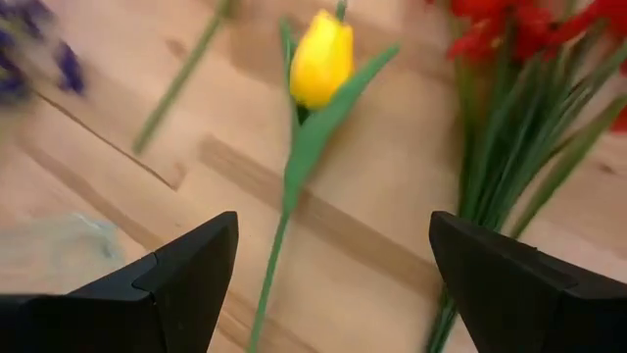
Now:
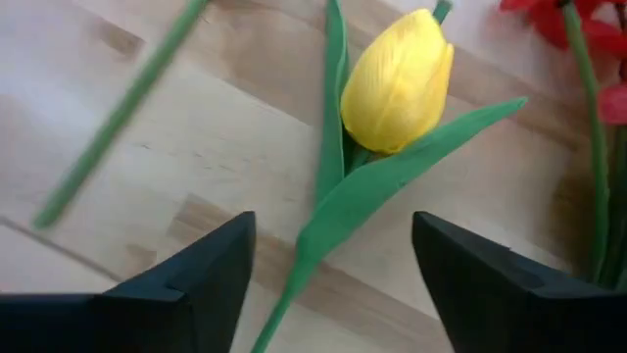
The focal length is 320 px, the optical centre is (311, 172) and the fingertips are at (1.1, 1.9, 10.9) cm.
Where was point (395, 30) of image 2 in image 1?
[311, 26]
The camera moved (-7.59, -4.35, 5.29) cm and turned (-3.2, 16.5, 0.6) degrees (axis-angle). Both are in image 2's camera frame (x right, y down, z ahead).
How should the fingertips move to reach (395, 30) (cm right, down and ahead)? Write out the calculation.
Same point in image 1: (311, 26)
Lens distortion: small
Without the rotation = (311, 26) rotated by (3.2, -16.5, -0.6) degrees = (213, -3)
Disparity in x = 213 - 395 = -182 px
Pixels from centre = 213 - 311 = -98 px
Depth = (focal length × move right - pixels from centre × move ahead) / disparity = (320 × (-7.59) - (-98) × 5.29) / (-182) = (-2428.8 - (-518.42)) / (-182) = -1910.38 / (-182) = 10.5 cm
Right of the camera = (x - centre x) × depth / focal length = (395 - 311) × 10.5 / 320 = 2.8 cm
Down from the camera = (y - centre y) × depth / focal length = (30 - 172) × 10.5 / 320 = -4.7 cm
Offset = (right, down, depth) - fingertips = (2.8, -4.7, 10.5) - (1.1, 1.9, 10.9) = (1.7, -6.6, -0.4) cm
Between the fingers? no
